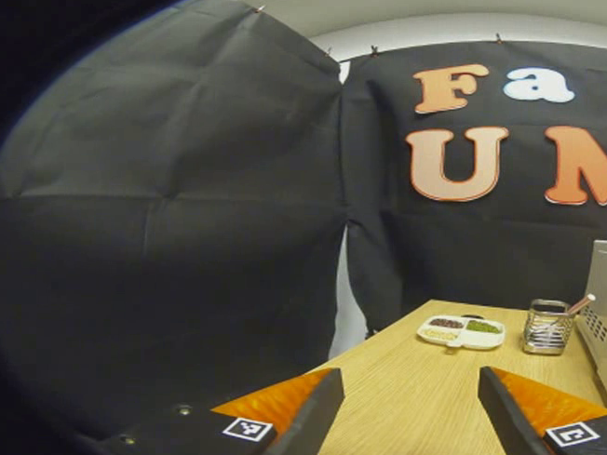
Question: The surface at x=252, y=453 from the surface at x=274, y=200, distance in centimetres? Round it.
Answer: 86

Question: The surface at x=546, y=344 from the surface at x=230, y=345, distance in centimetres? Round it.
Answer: 78

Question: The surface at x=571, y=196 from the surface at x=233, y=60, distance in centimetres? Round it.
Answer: 111

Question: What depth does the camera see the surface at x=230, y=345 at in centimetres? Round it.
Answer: 78

